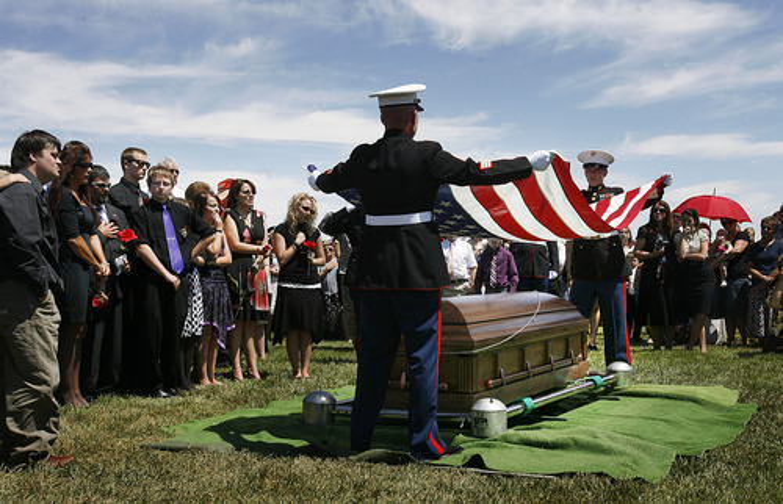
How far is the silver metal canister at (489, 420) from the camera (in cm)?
438.7
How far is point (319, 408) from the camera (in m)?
4.785
